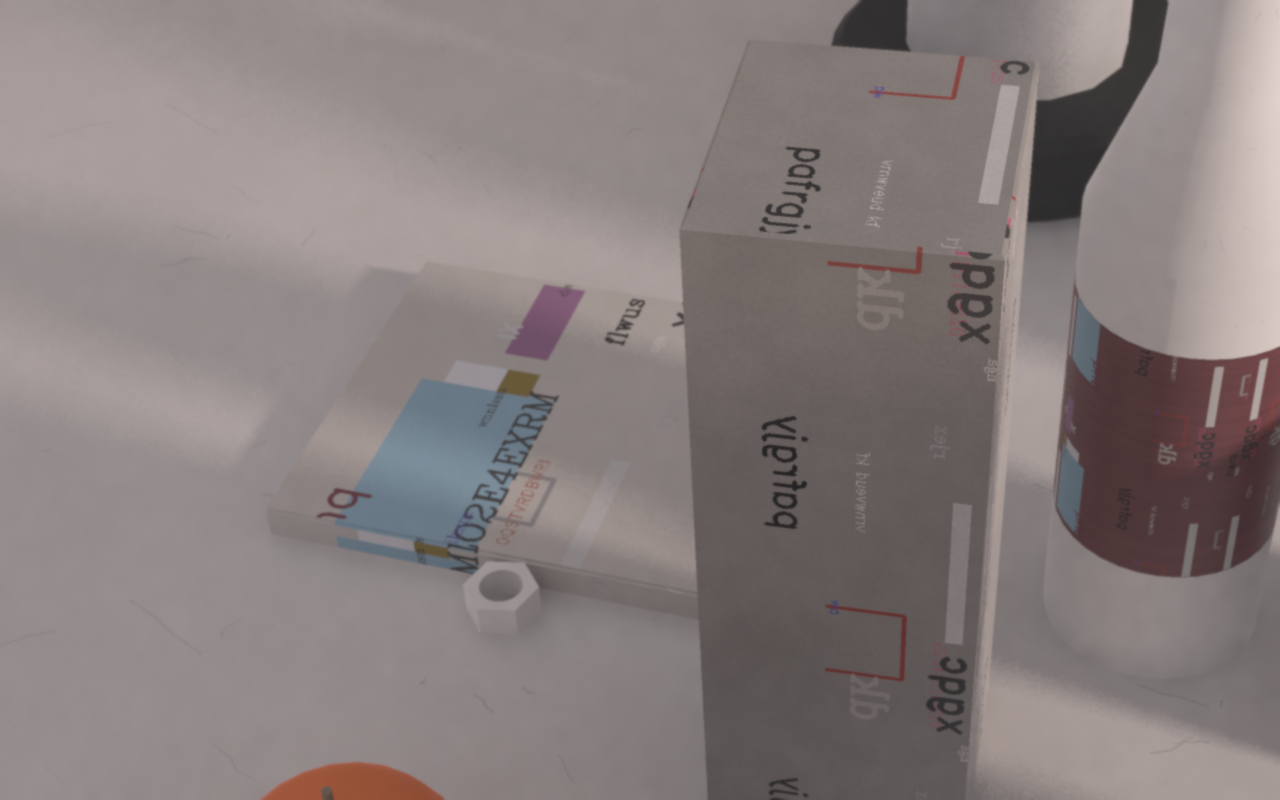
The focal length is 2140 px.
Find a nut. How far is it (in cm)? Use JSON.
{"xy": [501, 584], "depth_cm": 62.7}
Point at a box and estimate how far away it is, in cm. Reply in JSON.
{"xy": [853, 414], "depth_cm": 44.3}
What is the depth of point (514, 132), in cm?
81.5
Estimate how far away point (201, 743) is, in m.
0.592
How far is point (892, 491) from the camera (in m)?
0.454
